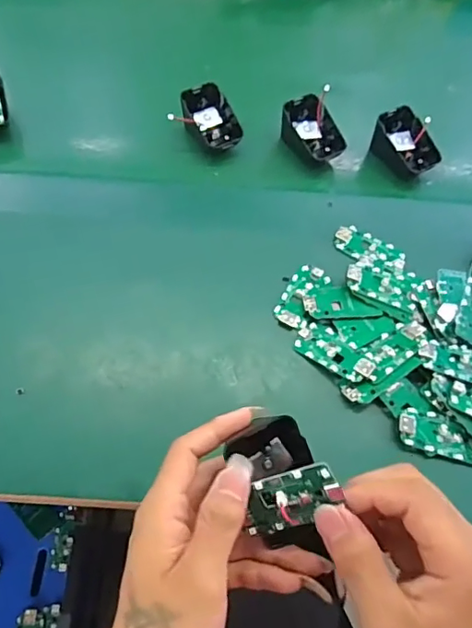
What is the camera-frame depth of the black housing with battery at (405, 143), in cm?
52.1
